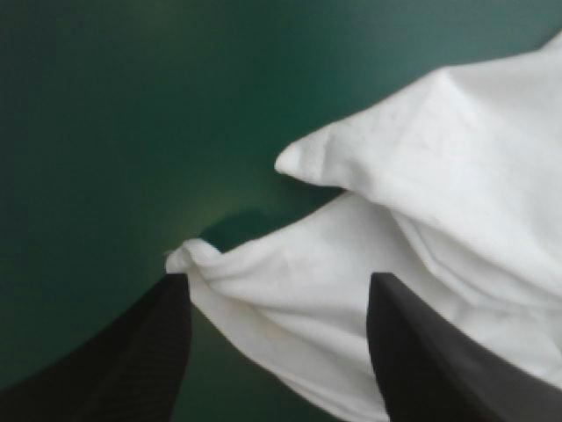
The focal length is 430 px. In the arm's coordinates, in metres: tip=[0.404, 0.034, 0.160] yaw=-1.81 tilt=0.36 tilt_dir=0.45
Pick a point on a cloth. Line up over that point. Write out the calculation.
Cloth: pixel (450, 166)
Spot straight below the gripper: (317, 250)
Gap right in the image ≈ 0.049 m
Gap up in the image ≈ 0.035 m
Image right, in the arm's axes = (cos(yaw), sin(yaw)) = (cos(-1.81), sin(-1.81)) = (-0.237, -0.972)
Image up, in the arm's axes = (-sin(yaw), cos(yaw)) = (0.972, -0.237)
Move = gap right × image right + gap up × image up = 0.049 × (-0.237, -0.972) + 0.035 × (0.972, -0.237) = (0.022, -0.056) m
Goal = tip + move = (0.404, 0.034) + (0.022, -0.056) = (0.426, -0.022) m
Length of the move = √(0.022² + (-0.056)²) = 0.060 m
Lined up already (within 0.02 m)? 0.060 ≥ 0.02, so no
